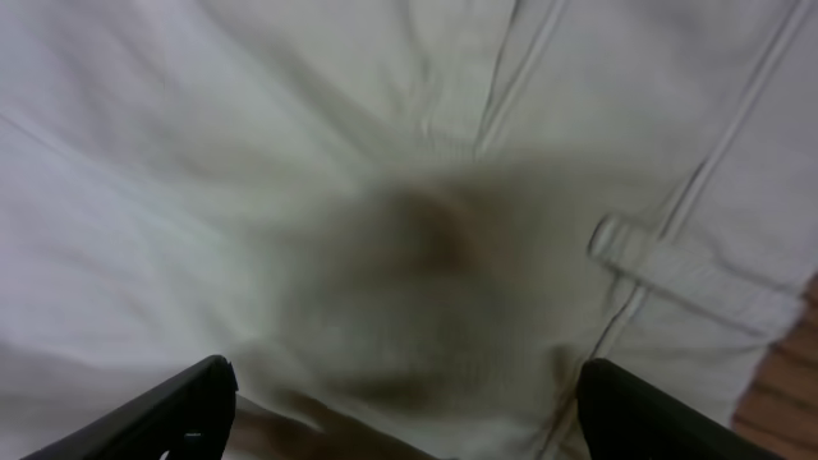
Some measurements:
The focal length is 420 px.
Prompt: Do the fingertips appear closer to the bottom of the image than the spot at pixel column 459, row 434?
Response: No

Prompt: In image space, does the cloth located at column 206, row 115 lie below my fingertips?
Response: No

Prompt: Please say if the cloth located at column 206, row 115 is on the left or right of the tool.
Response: Left

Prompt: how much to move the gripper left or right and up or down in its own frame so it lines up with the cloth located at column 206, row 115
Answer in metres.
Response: Left by 0.074 m, up by 0.046 m

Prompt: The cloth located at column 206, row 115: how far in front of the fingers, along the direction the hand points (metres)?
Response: 0.083 m

